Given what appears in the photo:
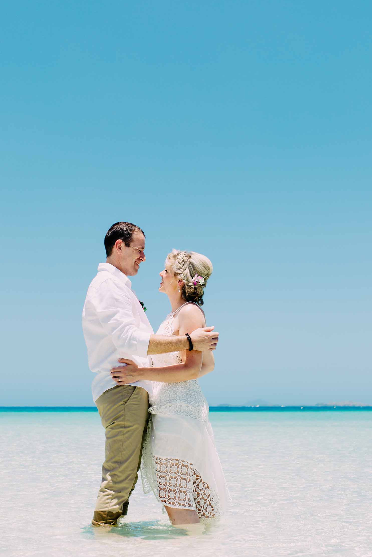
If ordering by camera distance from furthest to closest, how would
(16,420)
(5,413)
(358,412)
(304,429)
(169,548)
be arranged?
(358,412) → (5,413) → (16,420) → (304,429) → (169,548)

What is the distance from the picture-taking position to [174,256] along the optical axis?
173 inches

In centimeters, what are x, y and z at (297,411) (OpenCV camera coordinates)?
(1429, 1706, 7069)

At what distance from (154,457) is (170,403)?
441 mm

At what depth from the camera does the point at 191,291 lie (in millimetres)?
4286

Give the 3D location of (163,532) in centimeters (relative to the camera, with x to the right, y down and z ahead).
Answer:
(-18, 206, 447)

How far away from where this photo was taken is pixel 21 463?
982cm

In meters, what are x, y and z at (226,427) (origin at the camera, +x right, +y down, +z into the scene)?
(1.75, 6.47, 24.07)

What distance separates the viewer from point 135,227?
448 centimetres

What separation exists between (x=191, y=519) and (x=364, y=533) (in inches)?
58.7

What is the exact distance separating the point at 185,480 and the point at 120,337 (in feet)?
4.01

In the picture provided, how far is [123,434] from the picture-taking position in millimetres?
4227

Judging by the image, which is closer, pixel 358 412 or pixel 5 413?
pixel 5 413

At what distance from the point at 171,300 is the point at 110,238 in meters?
0.68

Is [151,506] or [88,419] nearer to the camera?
[151,506]

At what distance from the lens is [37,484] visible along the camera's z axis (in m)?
7.47

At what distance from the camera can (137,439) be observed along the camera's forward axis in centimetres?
426

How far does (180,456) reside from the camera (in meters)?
4.20

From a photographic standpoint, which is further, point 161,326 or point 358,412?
point 358,412

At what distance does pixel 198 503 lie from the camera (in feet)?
14.3

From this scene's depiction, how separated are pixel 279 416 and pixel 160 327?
136ft

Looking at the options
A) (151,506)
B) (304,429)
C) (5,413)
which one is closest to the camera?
(151,506)

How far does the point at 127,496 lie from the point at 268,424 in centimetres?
2438
